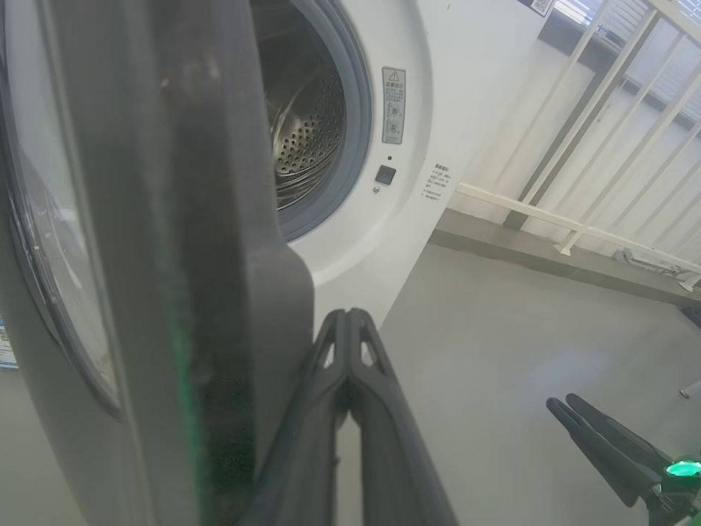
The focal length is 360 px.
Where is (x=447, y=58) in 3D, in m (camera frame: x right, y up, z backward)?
(0.096, 0.204, -0.351)

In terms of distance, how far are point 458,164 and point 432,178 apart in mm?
35

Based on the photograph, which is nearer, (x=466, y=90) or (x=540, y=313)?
(x=466, y=90)

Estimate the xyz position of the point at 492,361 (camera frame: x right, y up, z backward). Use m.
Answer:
(0.382, -0.268, -0.977)

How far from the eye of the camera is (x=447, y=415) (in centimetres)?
78.0

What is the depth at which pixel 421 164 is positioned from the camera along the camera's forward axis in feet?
1.376

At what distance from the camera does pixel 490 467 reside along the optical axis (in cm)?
71.0

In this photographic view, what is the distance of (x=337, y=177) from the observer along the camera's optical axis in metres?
0.427

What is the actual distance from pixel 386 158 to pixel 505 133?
1.165 meters

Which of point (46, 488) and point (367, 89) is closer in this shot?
point (367, 89)

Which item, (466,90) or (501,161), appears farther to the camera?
(501,161)

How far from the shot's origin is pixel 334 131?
0.401 m

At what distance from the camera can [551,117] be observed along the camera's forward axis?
1.319 m

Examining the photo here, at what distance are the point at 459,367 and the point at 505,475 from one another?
262mm

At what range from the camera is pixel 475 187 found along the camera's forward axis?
147.5 centimetres

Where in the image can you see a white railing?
(585, 147)

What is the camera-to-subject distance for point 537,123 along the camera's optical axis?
1.344m

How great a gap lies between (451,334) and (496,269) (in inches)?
22.06
